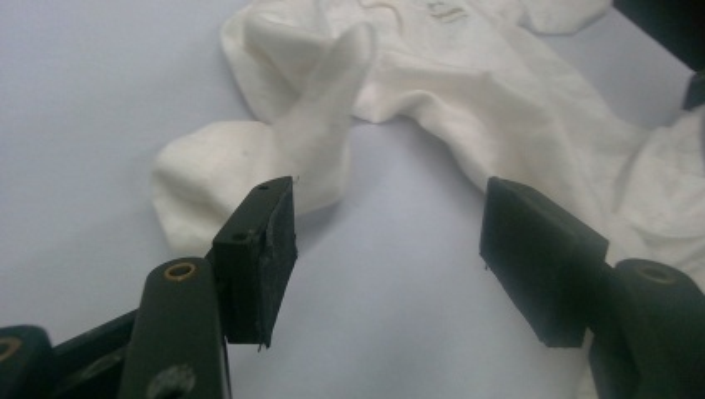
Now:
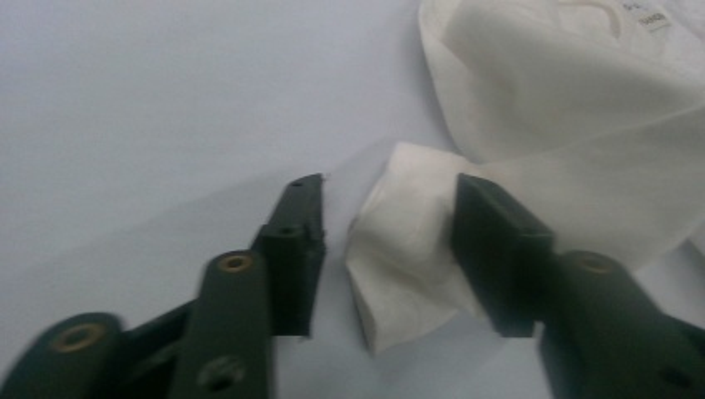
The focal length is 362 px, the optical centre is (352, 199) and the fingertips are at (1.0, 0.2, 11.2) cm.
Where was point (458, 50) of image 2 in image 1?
[250, 48]
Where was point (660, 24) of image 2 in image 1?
[457, 15]
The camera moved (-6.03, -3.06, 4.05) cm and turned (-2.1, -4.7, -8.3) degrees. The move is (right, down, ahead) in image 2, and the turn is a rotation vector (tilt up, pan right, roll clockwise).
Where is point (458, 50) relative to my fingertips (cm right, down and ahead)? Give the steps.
Same point in image 1: (250, 48)
Lens distortion: small
Corrected for the turn = (250, 48) rotated by (2.1, 4.7, 8.3) degrees = (303, 24)
Parallax in x = 303 − 458 = -155 px
Pixels from centre = 303 − 352 = -49 px
Depth = (focal length × move right − pixels from centre × move ahead) ÷ parallax = (362 × (-6.03) − (-49) × 4.05) ÷ (-155) = (-2182.86 − (-198.45)) ÷ (-155) = -1984.41 ÷ (-155) = 12.8 cm
Right of the camera = (x − centre x) × depth ÷ focal length = (458 − 352) × 12.8 ÷ 362 = 3.7 cm
Down from the camera = (y − centre y) × depth ÷ focal length = (50 − 199) × 12.8 ÷ 362 = -5.3 cm
From the fingertips = (right, down, depth) − fingertips = (3.7, -5.3, 12.8) − (1.0, 0.2, 11.2) = (2.7, -5.5, 1.6) cm
Between the fingers? no
